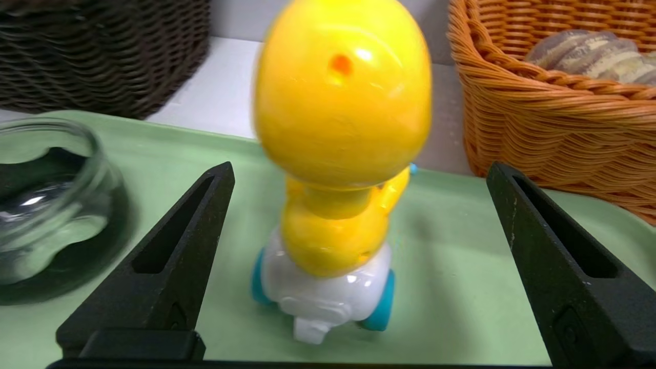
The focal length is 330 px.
[request] The duck toy near (339, 153) is how far from the camera, in millimetres? No need to be exact.
[reply] 80 mm
[request] The duck toy near (339, 153) to the spot at pixel (600, 248), how far, in millimetres? No need to be exact.
[reply] 71 mm
[request] The spot at pixel (279, 103) and the spot at pixel (269, 118): distance, in millimetres? No need to be exact.
[reply] 5 mm
[request] How far is the spot at pixel (269, 118) from where the picture was taken, in millimetres? No need to be exact.
[reply] 81 mm
[request] The spot at pixel (447, 102) is further than the spot at pixel (279, 103) by how much, in millimetres? No need to be exact.
[reply] 202 mm
[request] How much more distant from the viewpoint is the spot at pixel (104, 271) than the spot at pixel (600, 248), in millimetres? No need to be exact.
[reply] 81 mm
[request] the spot at pixel (271, 167) further from lens than the spot at pixel (506, 327)
[reply] Yes
